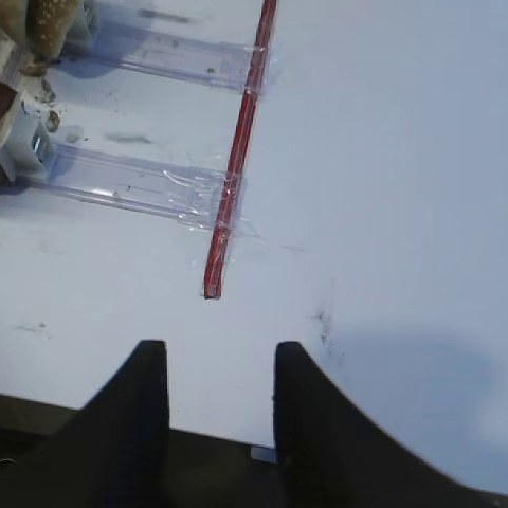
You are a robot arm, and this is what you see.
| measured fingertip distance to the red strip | 31 cm |
